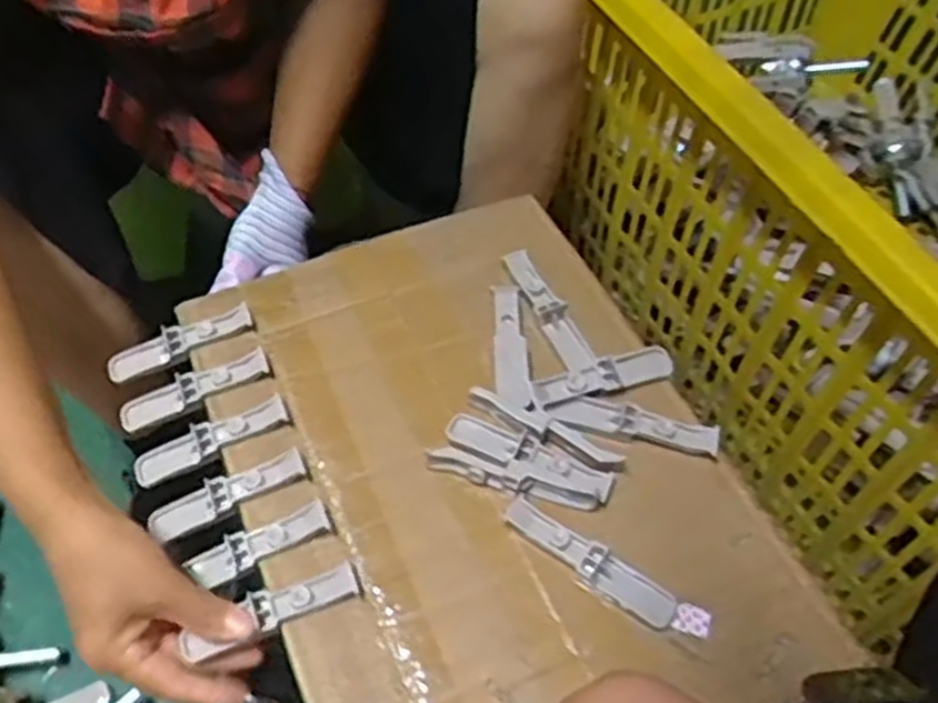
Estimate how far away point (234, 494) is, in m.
0.521
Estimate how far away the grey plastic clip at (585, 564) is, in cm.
48.6
